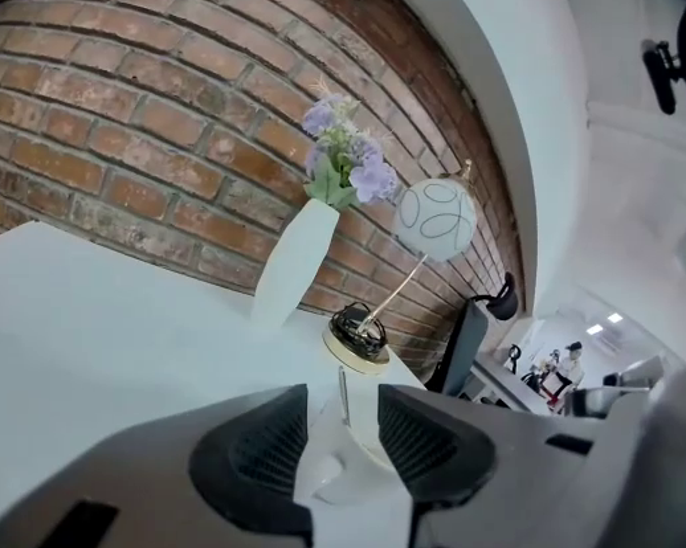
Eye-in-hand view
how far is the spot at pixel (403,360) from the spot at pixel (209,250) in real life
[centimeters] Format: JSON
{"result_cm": 84}
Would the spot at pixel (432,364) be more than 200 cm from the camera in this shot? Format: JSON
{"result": false}
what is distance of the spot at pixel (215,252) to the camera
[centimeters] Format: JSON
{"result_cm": 31}
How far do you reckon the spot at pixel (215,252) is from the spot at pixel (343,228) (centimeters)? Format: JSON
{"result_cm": 25}
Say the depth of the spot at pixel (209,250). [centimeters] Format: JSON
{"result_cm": 31}
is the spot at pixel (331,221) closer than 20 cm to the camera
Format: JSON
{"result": false}
